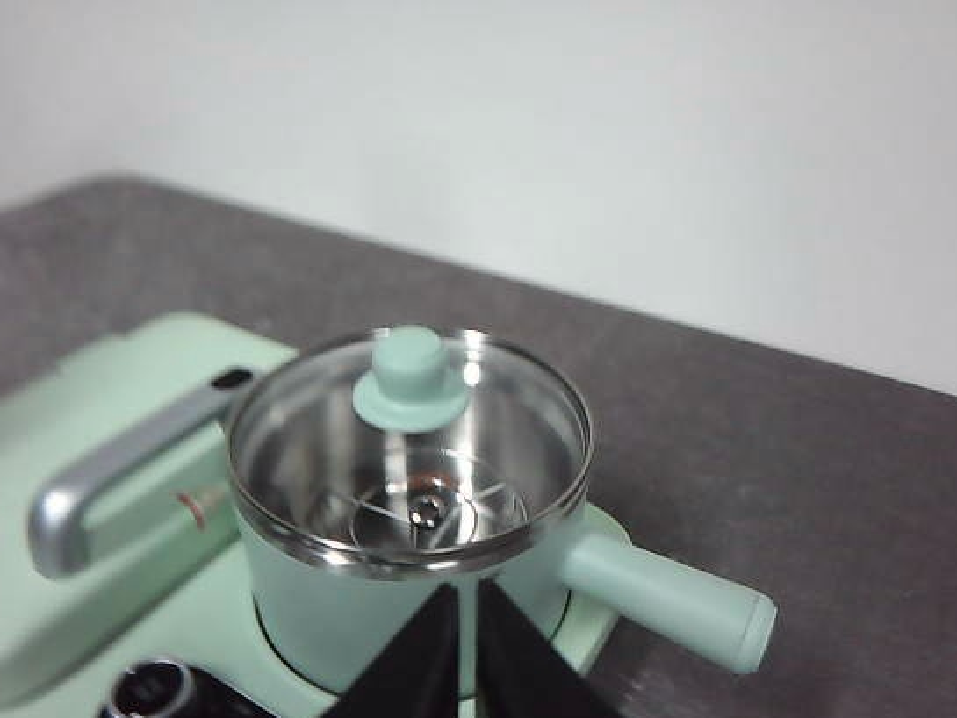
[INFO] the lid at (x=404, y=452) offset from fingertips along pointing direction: 27.1 cm.
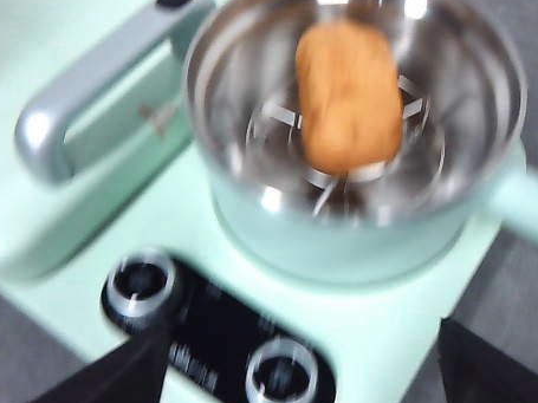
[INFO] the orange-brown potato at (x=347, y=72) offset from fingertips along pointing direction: 15.3 cm.
